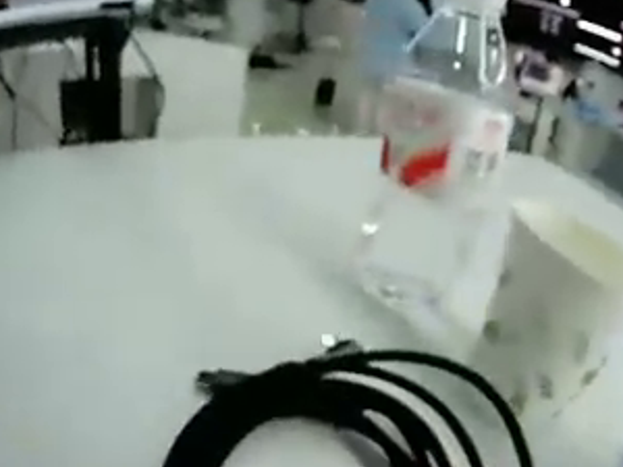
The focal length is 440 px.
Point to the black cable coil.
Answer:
(383, 465)

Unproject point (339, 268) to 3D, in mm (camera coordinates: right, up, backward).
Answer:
(16, -19, -249)

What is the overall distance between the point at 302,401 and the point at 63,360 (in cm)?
9.2

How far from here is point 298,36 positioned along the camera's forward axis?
4670 millimetres

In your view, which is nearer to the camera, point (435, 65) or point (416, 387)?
point (416, 387)

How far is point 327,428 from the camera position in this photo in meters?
0.145

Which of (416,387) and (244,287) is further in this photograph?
(244,287)

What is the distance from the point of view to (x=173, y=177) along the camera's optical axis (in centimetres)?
32.3

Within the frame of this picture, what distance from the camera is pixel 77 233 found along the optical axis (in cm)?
22.7

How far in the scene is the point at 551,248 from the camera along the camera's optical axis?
0.450 feet

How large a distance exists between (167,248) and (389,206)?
4.70 inches

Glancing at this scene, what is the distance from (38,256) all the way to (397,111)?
0.196m

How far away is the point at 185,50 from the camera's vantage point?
1725mm

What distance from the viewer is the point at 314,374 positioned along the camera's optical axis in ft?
0.497

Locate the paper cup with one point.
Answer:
[559,301]

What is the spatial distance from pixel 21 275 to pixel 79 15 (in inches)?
10.93

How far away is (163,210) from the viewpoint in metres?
0.271

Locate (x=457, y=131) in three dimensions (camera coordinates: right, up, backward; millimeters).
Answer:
(65, 44, -180)

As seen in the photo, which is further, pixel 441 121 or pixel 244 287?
pixel 244 287
